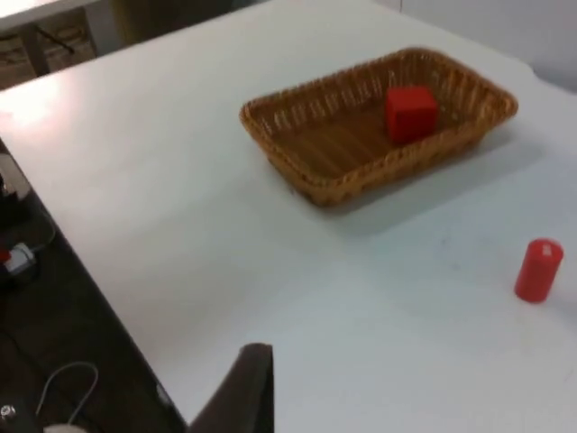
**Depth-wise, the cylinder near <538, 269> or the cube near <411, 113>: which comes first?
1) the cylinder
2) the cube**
1

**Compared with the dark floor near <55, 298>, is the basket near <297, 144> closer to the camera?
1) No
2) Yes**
2

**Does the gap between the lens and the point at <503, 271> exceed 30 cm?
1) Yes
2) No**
1

